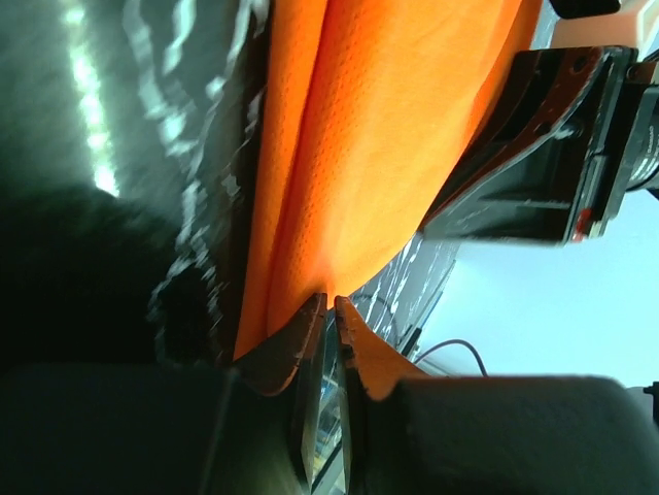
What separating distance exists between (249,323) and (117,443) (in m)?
0.080

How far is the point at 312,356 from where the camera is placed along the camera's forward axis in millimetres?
91

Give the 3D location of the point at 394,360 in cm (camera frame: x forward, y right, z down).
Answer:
(8.6, 1.4, 2.3)

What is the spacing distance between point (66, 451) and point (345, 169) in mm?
83

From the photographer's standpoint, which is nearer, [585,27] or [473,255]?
[585,27]

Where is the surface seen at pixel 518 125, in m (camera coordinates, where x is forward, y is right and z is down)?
(0.225, 0.106, -0.071)

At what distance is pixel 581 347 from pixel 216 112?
858mm

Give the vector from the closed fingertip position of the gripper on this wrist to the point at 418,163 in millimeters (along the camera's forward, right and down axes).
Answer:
(14, 38, -55)

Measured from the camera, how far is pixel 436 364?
0.919m

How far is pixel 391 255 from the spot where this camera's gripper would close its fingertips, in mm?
52

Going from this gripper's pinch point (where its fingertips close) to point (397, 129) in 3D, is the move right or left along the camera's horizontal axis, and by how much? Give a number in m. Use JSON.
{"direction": "right", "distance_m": 0.025}

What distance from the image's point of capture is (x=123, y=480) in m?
0.029

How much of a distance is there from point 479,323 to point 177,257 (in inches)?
33.59

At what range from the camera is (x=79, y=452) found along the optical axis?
30 millimetres

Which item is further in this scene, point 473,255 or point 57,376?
point 473,255

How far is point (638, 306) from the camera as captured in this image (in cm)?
66.2

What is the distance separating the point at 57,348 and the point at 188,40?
0.052m

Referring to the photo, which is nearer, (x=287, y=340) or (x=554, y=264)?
(x=287, y=340)

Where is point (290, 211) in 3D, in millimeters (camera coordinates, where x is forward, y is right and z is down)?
(100, -10, -10)

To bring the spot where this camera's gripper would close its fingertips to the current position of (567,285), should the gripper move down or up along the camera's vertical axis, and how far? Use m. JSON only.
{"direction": "down", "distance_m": 0.041}

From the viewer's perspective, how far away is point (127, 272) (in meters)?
0.069

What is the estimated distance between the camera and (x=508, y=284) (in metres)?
0.770

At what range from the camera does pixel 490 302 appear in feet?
2.654

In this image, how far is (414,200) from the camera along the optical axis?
0.580 feet

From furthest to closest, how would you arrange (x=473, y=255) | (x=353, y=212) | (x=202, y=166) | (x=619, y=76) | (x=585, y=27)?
(x=473, y=255), (x=585, y=27), (x=619, y=76), (x=353, y=212), (x=202, y=166)

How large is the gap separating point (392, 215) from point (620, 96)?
139 millimetres

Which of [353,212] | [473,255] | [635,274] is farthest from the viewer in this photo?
[473,255]
